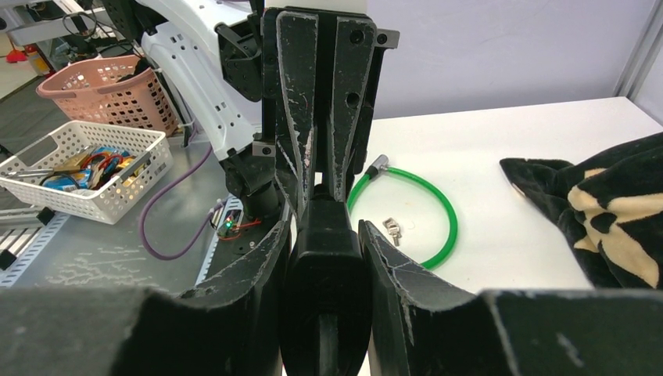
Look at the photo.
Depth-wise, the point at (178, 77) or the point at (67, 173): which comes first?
the point at (178, 77)

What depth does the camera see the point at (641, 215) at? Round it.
I'd estimate 35 cm.

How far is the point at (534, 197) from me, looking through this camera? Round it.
53 cm from the camera.

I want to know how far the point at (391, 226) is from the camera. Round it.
Around 54 cm.

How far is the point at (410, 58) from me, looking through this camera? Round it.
Roughly 73 cm from the viewpoint.

